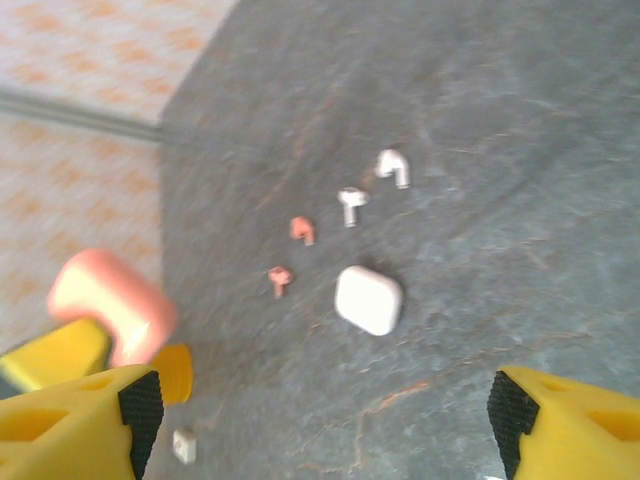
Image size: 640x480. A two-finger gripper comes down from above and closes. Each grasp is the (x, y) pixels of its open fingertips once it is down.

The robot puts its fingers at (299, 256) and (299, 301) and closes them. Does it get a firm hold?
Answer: No

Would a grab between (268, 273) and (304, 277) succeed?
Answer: Yes

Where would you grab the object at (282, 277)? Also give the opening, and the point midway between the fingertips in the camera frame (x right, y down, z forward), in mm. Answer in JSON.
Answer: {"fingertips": [[285, 257], [285, 300]], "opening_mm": 45, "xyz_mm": [-41, 45, 413]}

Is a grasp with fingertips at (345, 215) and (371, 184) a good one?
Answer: No

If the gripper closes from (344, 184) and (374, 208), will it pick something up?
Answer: Yes

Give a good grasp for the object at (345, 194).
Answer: [[338, 188], [379, 213]]

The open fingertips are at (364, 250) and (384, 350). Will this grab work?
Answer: Yes

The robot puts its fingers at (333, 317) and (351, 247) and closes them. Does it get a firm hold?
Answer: No

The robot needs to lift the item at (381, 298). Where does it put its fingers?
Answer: [[365, 337], [383, 259]]

